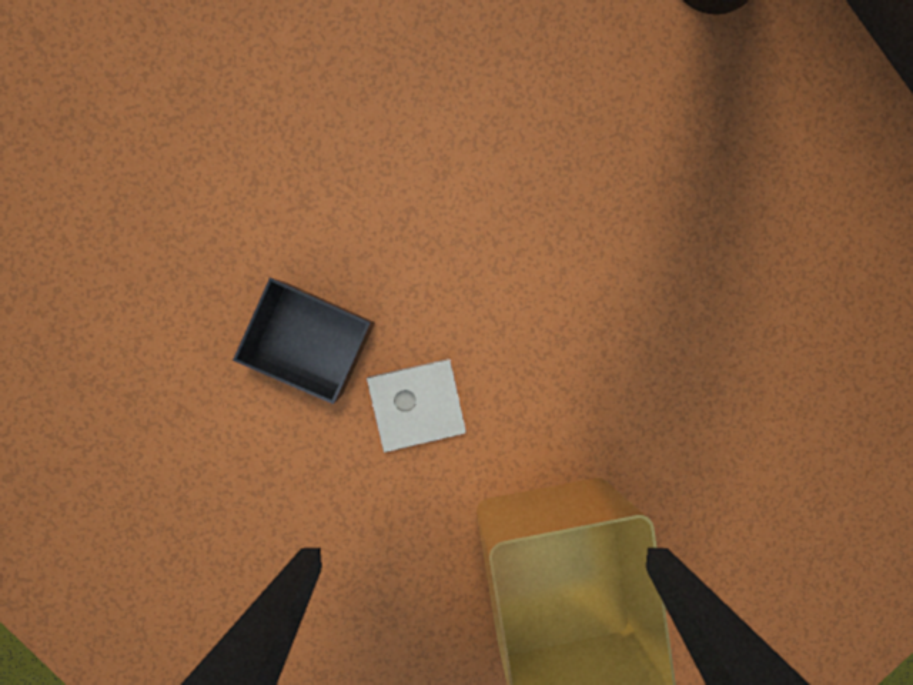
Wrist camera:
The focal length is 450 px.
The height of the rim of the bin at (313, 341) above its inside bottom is 0.037 meters.
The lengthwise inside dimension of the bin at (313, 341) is 0.077 meters.
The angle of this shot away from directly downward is 5°.
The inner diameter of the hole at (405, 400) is 0.018 meters.
